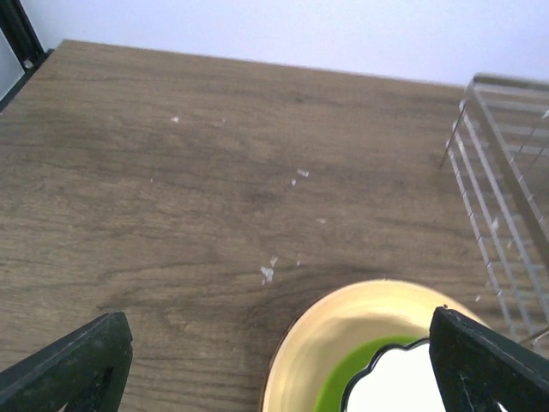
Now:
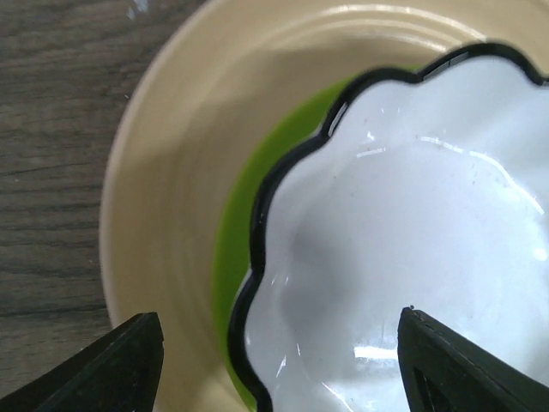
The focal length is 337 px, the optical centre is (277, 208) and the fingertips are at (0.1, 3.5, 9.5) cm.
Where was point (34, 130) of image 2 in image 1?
[205, 336]
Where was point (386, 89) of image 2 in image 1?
[394, 352]
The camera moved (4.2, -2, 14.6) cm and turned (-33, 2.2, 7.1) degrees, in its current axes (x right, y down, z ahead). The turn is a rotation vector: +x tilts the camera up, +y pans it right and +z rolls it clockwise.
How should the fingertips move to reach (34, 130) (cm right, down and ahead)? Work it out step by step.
Match in image 1: (205, 336)
Lens distortion: small
Without the rotation = (205, 336) rotated by (33, -2.2, -7.1) degrees = (199, 144)
Parallax in x = 199 − 34 = 165 px
Pixels from centre = 199 − 277 = -78 px
Depth = (focal length × move right − pixels from centre × move ahead) ÷ parallax = (337 × 4.2 − (-78) × 14.6) ÷ 165 = (1415.4 − (-1138.8)) ÷ 165 = 2554.2 ÷ 165 = 15.5 cm
Right of the camera ≈ -11.4 cm
Down from the camera ≈ -3.6 cm
Offset = (right, down, depth) − fingertips = (-11.4, -3.6, 15.5) − (0.1, 3.5, 9.5) = (-11.5, -7.1, 6.0) cm
If I closed now, would that point be between the fingertips? no
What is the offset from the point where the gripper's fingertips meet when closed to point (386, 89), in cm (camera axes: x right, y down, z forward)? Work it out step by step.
Match in image 1: (394, 352)
Lens distortion: too large to triangulate
Depth by eye ≈ 8.7 cm
Right of the camera = (x − centre x) × depth ÷ focal length = (386 − 277) × 8.7 ÷ 337 = 2.8 cm
Down from the camera = (y − centre y) × depth ÷ focal length = (89 − 208) × 8.7 ÷ 337 = -3.1 cm
Offset = (right, down, depth) − fingertips = (2.8, -3.1, 8.7) − (0.1, 3.5, 9.5) = (2.7, -6.6, -0.8) cm
If I closed now, would that point be between the fingertips? no
